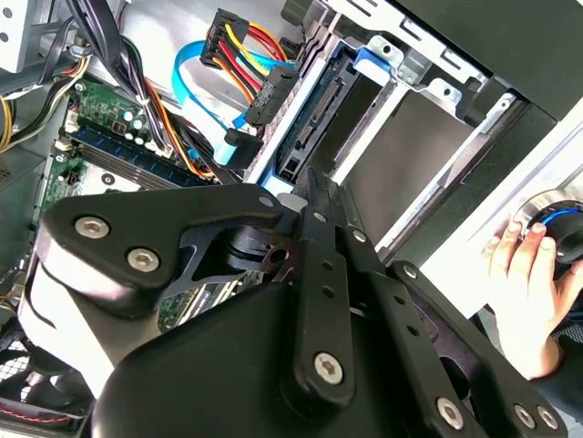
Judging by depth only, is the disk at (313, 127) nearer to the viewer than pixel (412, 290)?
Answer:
No.
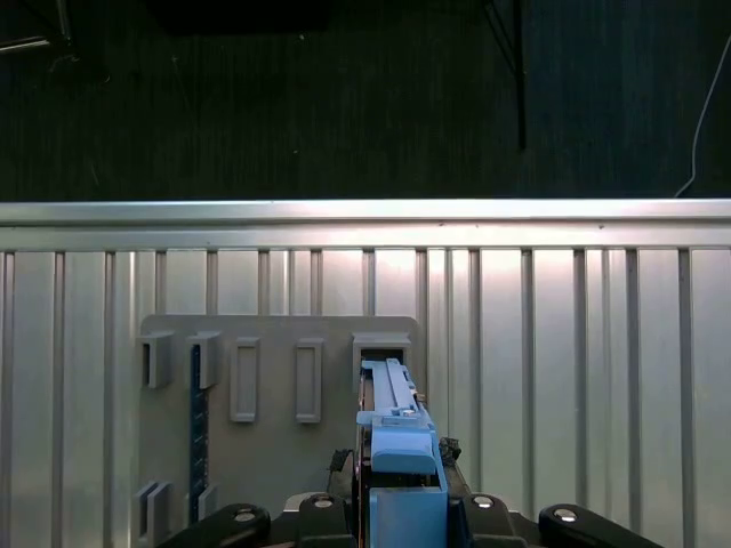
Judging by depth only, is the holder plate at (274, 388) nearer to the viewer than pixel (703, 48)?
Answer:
Yes.
